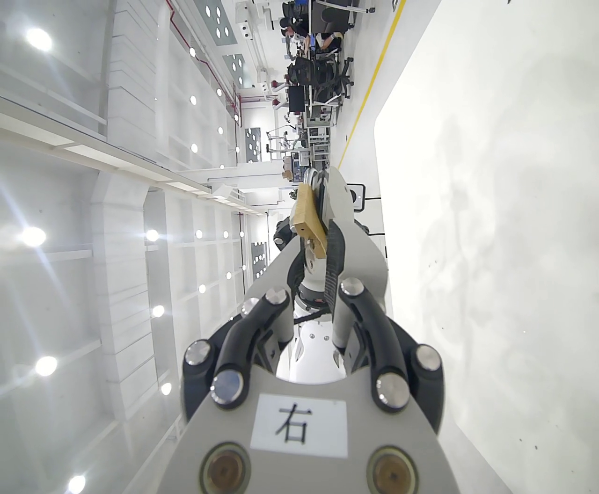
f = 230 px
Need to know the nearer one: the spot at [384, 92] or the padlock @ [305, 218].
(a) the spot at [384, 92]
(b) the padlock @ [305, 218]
b
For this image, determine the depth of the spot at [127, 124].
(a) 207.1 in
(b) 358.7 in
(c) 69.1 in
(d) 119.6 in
d
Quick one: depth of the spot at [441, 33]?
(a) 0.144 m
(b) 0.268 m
b
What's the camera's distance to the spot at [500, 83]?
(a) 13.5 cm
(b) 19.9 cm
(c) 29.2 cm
b
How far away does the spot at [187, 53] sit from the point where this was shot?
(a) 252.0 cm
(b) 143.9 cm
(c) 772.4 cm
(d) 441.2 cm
d
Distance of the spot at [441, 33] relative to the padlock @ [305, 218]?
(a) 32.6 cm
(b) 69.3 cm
a
